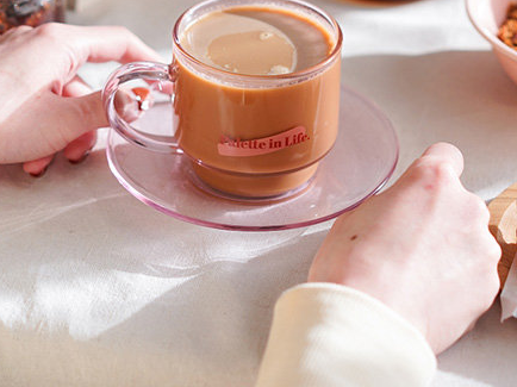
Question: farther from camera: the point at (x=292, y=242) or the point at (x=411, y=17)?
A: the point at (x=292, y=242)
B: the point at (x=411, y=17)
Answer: B

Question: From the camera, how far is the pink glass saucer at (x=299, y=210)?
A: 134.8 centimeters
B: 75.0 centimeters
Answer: B

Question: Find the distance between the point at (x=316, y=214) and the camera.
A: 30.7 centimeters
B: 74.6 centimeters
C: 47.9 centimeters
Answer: B

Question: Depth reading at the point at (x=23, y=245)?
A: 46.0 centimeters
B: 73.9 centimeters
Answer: B

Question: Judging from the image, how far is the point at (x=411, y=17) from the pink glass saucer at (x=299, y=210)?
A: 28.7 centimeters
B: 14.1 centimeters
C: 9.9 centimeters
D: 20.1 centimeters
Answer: D

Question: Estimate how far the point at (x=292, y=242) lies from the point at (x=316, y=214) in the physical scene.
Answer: 1.8 centimeters.

